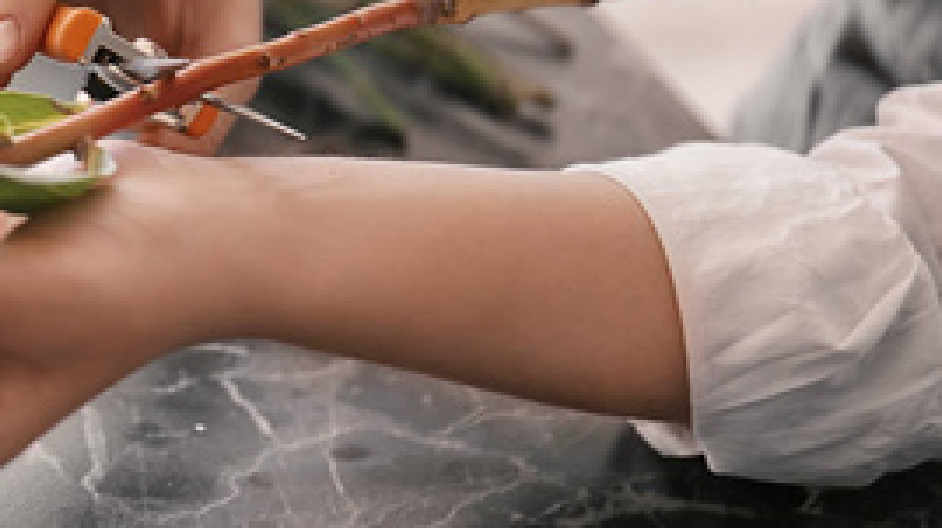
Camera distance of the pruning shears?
Roughly 34 inches.
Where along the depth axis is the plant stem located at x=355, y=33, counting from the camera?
Roughly 34 inches.
